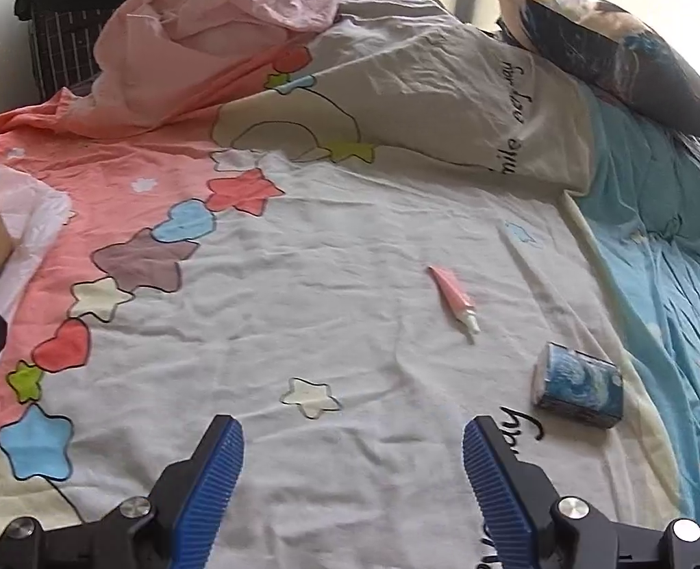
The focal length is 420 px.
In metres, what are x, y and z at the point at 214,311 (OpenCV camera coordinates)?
(-0.094, 0.018, 0.283)

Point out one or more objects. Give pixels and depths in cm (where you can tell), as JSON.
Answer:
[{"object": "small pink tube", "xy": [455, 300], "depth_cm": 30.3}, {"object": "patterned bed sheet", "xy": [352, 344], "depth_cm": 27.4}, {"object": "white plastic bag", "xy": [30, 207]}, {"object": "small blue patterned box", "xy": [579, 386], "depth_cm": 23.9}]

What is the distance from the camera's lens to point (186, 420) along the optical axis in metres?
0.22

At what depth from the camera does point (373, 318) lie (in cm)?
29.3

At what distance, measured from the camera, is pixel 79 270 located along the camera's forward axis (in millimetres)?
300

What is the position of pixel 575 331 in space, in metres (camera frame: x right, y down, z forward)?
(0.179, 0.034, 0.300)

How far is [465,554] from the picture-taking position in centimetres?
17.7

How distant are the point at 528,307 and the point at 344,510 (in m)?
0.22

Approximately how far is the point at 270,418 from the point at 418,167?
33.4cm

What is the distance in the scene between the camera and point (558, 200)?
17.92 inches

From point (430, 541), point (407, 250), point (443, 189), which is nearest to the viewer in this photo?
point (430, 541)

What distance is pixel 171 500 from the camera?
7.4 centimetres

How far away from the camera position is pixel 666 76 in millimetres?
405

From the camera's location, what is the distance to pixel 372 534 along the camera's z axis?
0.18 m

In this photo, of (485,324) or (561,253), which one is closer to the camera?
(485,324)

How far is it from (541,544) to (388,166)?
0.43 m

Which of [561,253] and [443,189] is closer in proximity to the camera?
[561,253]

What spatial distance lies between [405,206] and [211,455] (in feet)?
1.13
